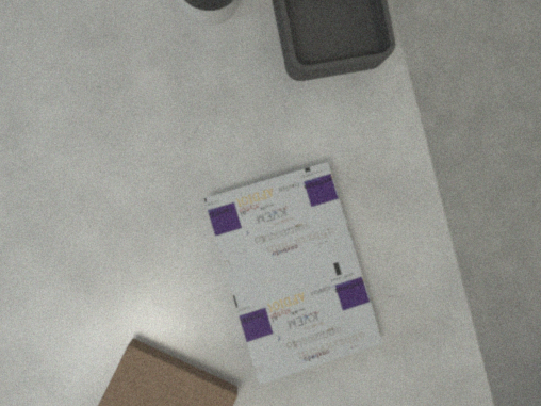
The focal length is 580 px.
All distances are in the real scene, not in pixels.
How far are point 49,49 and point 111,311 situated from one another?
0.252 meters

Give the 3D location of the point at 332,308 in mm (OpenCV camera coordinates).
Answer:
(57, 97, 534)

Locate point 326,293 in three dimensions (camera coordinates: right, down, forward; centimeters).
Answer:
(5.1, 8.3, 53.4)

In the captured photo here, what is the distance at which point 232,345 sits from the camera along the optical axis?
55.0cm

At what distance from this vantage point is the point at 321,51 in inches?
22.22

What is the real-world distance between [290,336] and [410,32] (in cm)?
108.8

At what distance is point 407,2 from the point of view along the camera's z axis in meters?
1.416

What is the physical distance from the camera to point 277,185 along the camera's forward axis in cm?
53.3

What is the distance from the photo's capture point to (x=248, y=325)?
527 mm

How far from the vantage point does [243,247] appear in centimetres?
52.9

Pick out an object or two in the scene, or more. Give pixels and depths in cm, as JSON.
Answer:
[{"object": "book", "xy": [293, 272], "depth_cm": 53.2}, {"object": "tray", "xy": [332, 16], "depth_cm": 56.7}]

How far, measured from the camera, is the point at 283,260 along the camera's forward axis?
0.532 m

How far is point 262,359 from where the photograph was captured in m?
0.527
